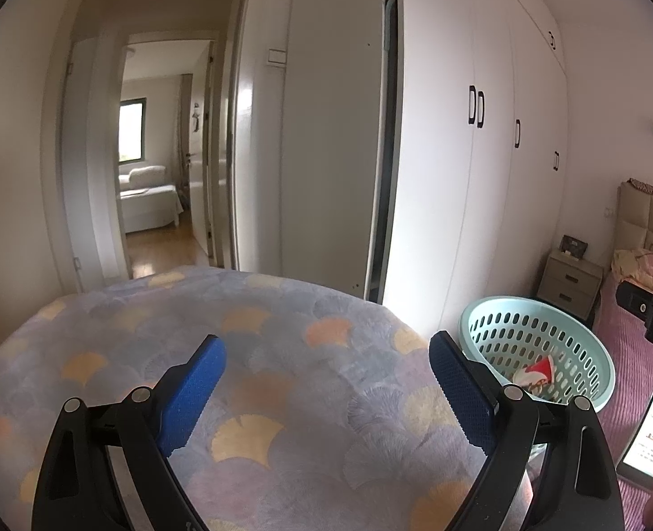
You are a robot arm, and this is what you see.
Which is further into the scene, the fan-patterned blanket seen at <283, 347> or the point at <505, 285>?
The point at <505, 285>
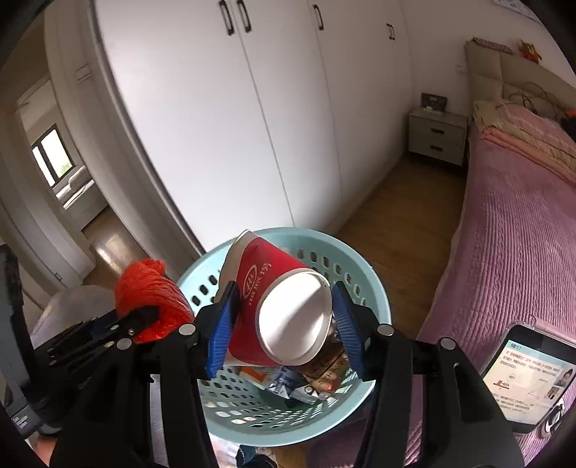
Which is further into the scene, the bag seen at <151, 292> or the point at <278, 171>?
The point at <278, 171>
